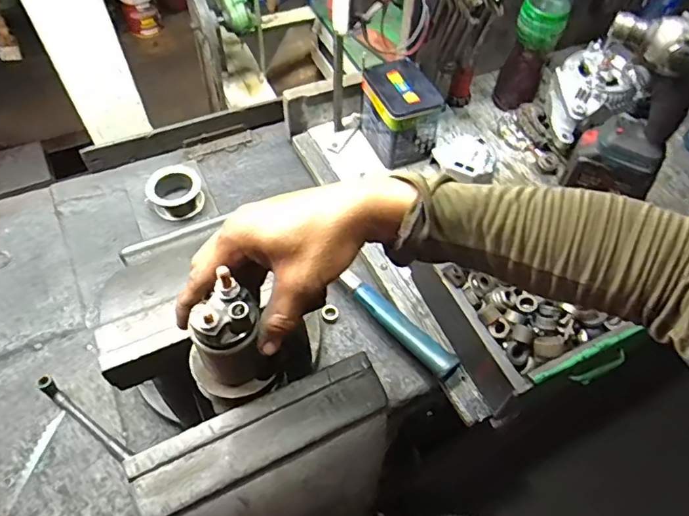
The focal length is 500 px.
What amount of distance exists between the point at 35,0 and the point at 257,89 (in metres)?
0.47

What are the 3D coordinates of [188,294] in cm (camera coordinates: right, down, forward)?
(-10.9, 2.6, 35.6)

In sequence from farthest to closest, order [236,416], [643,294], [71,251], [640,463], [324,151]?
[640,463], [324,151], [71,251], [236,416], [643,294]

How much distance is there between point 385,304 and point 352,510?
0.34 meters

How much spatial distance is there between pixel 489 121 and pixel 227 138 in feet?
1.65

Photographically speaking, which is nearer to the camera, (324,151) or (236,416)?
(236,416)

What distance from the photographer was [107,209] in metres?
0.85

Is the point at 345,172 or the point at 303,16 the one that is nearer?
the point at 345,172

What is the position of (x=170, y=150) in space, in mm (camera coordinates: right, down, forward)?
(-314, -194, 914)

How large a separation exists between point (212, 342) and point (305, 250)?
3.55 inches

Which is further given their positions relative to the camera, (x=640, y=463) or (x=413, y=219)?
(x=640, y=463)

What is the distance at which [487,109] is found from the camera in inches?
38.85

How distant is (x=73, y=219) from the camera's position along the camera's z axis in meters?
0.84

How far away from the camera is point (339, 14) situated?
0.66 metres

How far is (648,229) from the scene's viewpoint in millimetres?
312

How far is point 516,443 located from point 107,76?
1256 millimetres

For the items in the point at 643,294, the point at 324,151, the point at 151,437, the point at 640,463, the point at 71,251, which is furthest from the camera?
the point at 640,463

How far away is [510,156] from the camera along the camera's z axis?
917 millimetres

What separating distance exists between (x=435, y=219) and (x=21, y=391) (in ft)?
2.09

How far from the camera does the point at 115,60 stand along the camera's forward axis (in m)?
0.89

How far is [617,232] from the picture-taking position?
314 mm

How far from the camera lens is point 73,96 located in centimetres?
91.0

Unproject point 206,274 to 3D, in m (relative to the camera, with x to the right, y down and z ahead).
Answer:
(-0.094, 0.011, 0.345)
